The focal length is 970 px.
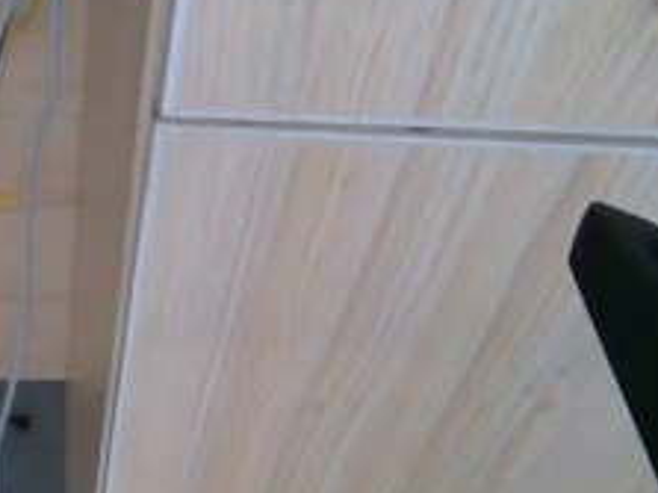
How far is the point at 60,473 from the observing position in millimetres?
1112

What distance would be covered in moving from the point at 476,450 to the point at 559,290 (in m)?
0.127

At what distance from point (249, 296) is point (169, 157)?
0.323 feet

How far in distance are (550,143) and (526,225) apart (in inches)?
1.95

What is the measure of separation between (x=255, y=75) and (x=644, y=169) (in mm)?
175

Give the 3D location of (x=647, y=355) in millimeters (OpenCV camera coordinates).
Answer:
(36, 13, 123)

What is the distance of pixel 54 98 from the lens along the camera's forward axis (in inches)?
35.06

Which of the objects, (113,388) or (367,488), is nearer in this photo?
(113,388)

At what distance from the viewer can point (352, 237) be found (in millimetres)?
434

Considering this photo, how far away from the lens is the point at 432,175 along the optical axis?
414 millimetres

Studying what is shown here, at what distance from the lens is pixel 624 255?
0.130m

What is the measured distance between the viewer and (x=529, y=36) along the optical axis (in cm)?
36.7

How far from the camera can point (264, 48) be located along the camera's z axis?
0.346 meters

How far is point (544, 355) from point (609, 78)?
7.17 inches

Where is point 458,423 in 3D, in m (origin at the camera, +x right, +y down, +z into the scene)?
(0.067, 0.098, 0.552)

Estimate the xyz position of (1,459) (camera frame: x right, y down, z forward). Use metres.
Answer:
(-0.387, 0.255, 1.101)

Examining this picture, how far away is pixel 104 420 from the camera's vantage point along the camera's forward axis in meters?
0.500

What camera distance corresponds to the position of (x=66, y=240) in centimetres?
103.0

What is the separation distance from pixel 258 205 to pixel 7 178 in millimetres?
620
